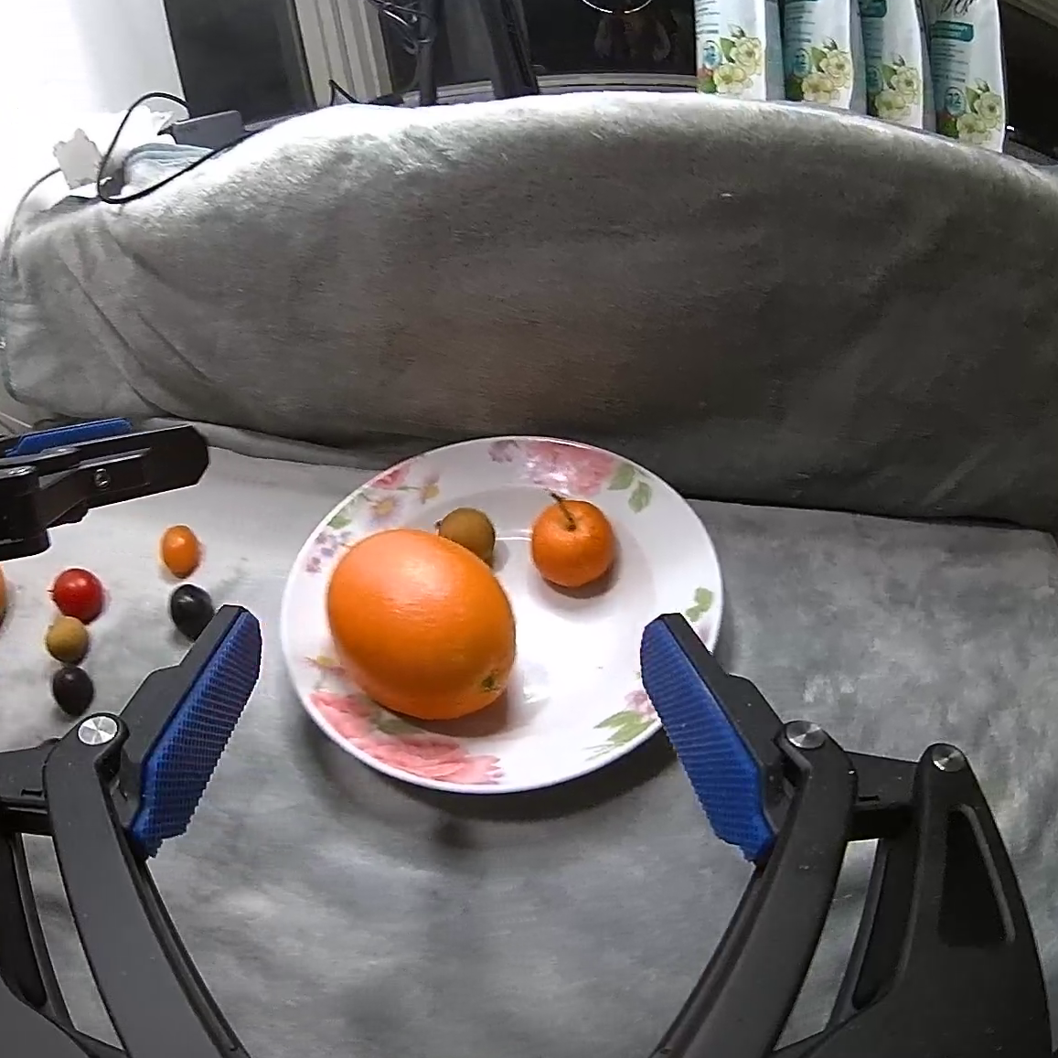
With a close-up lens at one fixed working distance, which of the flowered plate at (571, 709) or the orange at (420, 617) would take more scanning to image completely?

the flowered plate

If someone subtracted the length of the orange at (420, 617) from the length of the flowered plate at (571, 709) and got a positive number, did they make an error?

no

